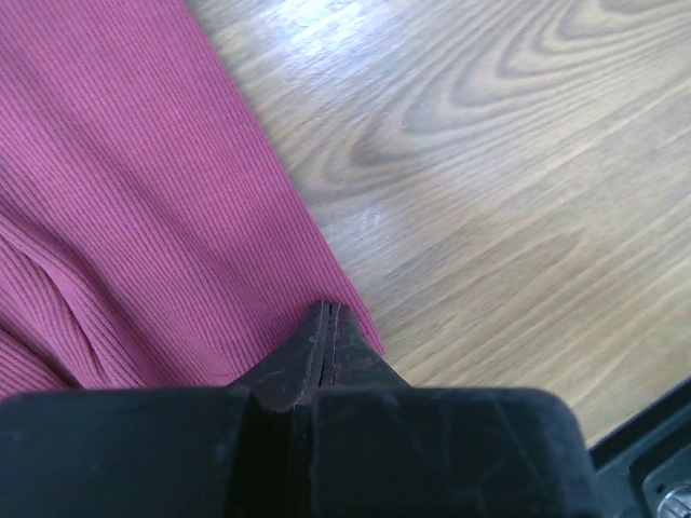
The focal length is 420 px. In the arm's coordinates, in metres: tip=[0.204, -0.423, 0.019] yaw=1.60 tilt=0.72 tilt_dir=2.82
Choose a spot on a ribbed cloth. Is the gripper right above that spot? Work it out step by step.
Ribbed cloth: pixel (164, 253)
Going straight down, the gripper lands at: (331, 310)
Error right in the image: about -0.052 m
Error up in the image: about 0.026 m
Image right, in the arm's axes = (cos(yaw), sin(yaw)) = (cos(1.60), sin(1.60)) = (-0.029, 1.000)
Image up, in the arm's axes = (-sin(yaw), cos(yaw)) = (-1.000, -0.029)
Move = error right * image right + error up * image up = -0.052 * (-0.029, 1.000) + 0.026 * (-1.000, -0.029) = (-0.024, -0.053) m
Goal = tip + move = (0.204, -0.423) + (-0.024, -0.053) = (0.180, -0.476) m
Length of the move = sqrt((-0.024)^2 + (-0.053)^2) = 0.058 m
Lined up (within 0.02 m)? 0.058 >= 0.02, so no
